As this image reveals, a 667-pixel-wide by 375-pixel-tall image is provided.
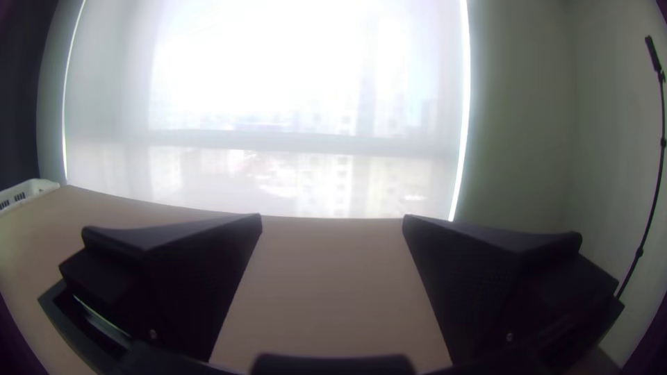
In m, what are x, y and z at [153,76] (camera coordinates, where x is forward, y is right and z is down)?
(0.655, -0.664, -0.307)

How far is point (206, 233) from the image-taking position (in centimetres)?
6.4

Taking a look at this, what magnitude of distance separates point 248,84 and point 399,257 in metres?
0.65

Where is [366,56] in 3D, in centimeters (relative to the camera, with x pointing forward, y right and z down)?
(70.6, 10.2, -32.6)

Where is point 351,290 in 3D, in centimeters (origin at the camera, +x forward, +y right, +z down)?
(30.8, 2.6, 19.0)

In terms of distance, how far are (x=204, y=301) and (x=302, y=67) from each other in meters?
0.73

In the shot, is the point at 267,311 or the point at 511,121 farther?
the point at 511,121

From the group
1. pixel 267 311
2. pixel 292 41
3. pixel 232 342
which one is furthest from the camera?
pixel 292 41

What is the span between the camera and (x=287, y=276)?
13.08 inches

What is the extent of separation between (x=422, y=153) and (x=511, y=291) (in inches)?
30.66

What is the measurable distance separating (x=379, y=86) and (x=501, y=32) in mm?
467

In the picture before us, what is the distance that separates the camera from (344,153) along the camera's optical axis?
75.8 centimetres

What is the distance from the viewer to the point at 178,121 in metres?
0.69

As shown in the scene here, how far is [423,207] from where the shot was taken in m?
0.81

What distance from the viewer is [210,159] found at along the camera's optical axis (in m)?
0.73

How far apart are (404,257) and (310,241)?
0.603ft

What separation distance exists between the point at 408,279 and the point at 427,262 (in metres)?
0.30

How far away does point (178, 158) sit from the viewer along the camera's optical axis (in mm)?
716

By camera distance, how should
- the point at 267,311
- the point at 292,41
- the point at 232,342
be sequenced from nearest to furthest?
1. the point at 232,342
2. the point at 267,311
3. the point at 292,41

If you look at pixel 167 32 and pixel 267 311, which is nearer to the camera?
pixel 267 311

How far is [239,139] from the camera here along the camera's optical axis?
726 mm

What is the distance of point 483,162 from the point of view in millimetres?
689
